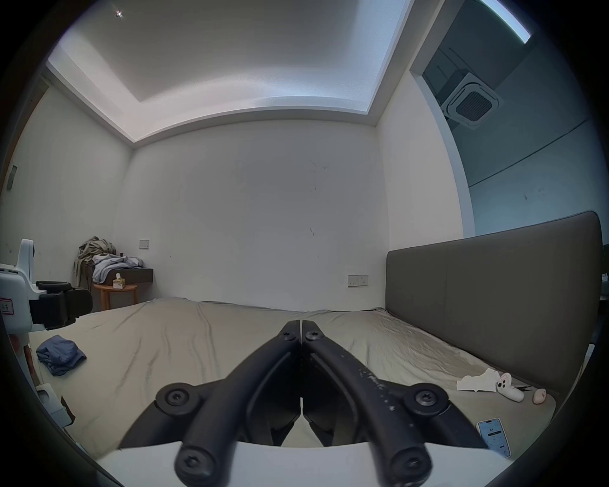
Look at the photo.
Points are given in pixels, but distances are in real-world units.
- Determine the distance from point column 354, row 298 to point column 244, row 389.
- approx. 151.6 centimeters
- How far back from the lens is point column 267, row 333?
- approx. 90.0 centimeters
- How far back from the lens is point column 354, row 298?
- approx. 144.0 centimeters
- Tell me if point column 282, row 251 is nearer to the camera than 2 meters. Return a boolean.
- true
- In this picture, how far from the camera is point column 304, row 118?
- approx. 160.7 centimeters
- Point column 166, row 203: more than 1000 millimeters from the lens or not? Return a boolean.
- true
